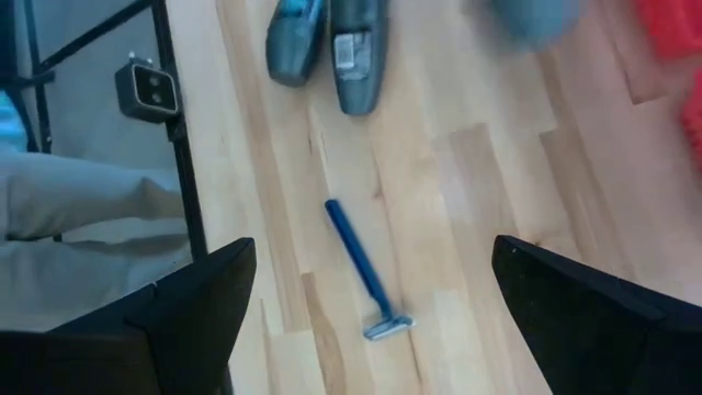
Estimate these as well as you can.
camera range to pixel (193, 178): 36.1 cm
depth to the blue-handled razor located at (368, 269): 28.3 cm
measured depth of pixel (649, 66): 22.5 cm
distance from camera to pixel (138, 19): 151.9 cm
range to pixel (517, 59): 25.5 cm
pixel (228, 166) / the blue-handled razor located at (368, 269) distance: 17.0 cm
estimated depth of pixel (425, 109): 27.8 cm
